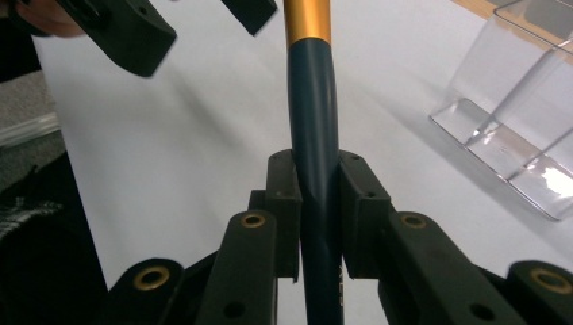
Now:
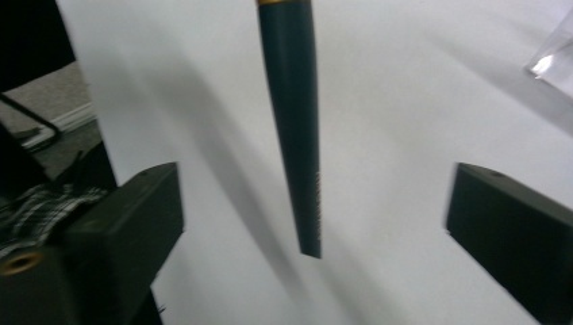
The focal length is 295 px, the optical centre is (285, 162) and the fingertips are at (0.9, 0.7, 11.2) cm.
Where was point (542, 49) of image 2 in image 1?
[441, 102]
